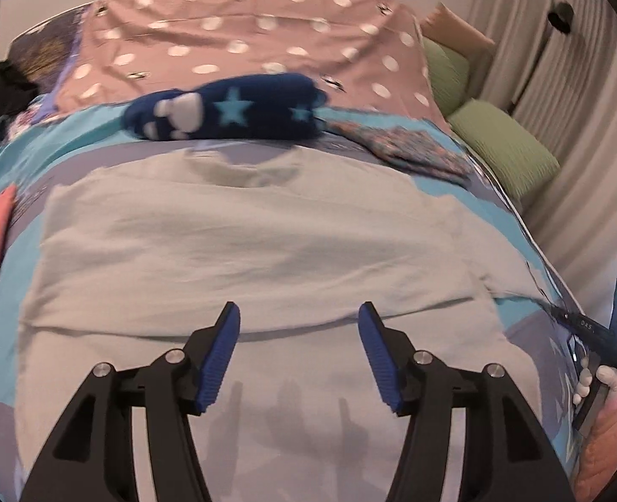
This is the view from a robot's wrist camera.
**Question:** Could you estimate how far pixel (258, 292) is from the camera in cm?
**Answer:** 18.9 cm

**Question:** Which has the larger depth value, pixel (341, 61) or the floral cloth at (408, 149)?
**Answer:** Pixel (341, 61)

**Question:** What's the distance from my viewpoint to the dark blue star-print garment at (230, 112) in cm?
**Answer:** 32.0 cm

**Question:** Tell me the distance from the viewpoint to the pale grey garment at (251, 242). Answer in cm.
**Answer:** 21.6 cm

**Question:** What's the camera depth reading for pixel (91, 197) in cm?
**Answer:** 20.4 cm

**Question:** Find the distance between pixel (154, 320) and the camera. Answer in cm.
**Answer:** 15.5 cm

